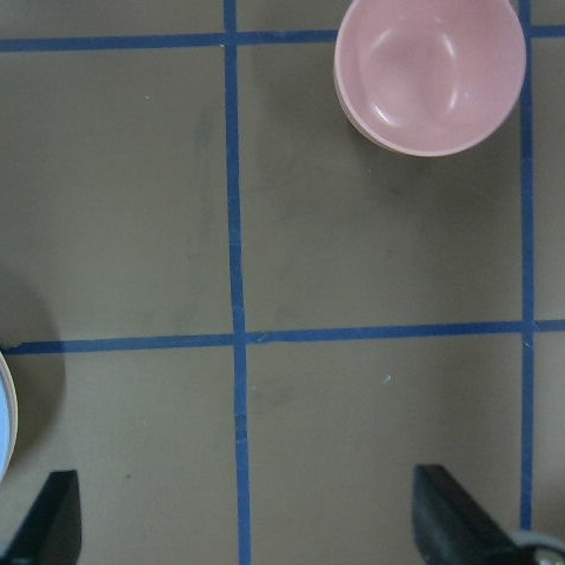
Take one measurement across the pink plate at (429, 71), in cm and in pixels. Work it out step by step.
True size ≈ 13.6 cm
Opposite edges: (334, 78), (523, 78)
Size in pixels = 523 - 334 = 189 px
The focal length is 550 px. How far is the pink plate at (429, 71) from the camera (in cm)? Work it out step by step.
Distance from the camera = focal length · true size / size in pixels = 550 · 13.6 / 189 = 39.6 cm
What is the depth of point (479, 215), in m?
0.454
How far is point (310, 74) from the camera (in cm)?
44.5
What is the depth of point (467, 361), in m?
0.461
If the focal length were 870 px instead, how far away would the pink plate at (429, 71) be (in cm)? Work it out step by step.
Distance from the camera = focal length · true size / size in pixels = 870 · 13.6 / 189 = 62.6 cm
